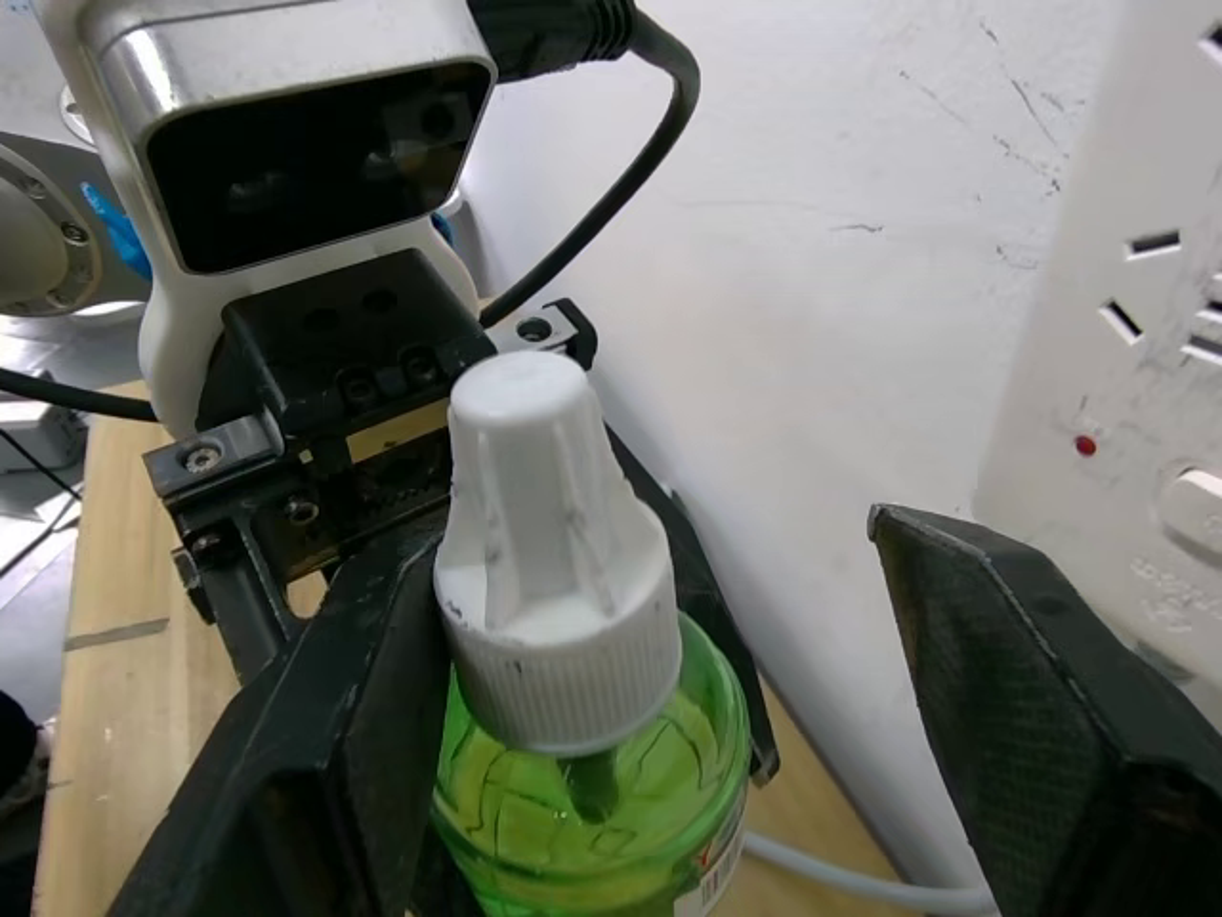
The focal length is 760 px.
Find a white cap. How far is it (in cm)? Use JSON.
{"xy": [554, 577], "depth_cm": 7.7}
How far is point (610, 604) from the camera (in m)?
0.076
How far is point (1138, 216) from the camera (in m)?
0.115
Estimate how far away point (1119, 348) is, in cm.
12.6
